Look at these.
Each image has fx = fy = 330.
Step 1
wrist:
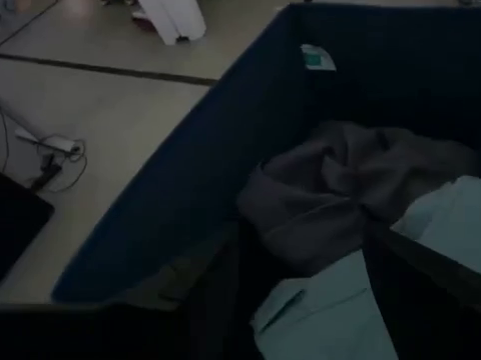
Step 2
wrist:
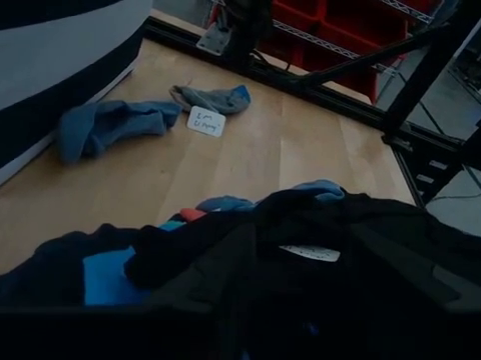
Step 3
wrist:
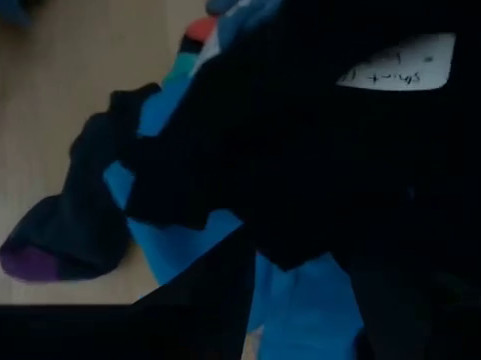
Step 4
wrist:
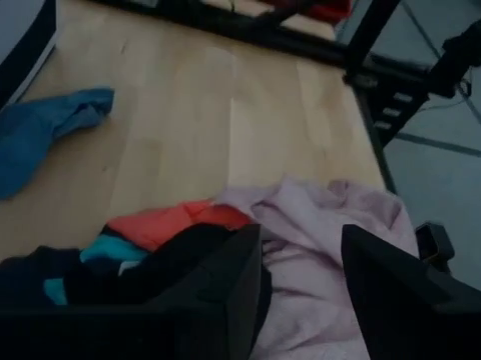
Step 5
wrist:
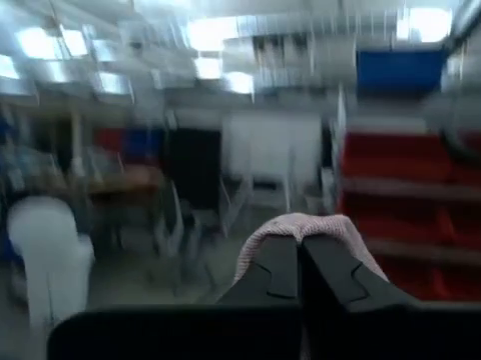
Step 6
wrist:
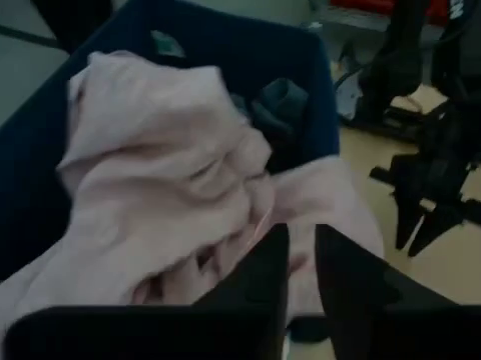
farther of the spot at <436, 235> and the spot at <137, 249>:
The spot at <436, 235>.
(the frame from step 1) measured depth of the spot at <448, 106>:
34.3 centimetres.
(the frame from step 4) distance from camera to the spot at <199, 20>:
60.7 centimetres.
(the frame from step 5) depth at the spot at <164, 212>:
328.5 centimetres.
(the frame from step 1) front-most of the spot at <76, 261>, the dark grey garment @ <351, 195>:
The spot at <76, 261>.
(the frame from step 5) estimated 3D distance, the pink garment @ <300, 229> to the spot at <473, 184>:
188.7 centimetres.
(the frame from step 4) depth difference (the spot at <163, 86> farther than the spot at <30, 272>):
20.9 centimetres.
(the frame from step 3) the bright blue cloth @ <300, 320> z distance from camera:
12.2 centimetres.
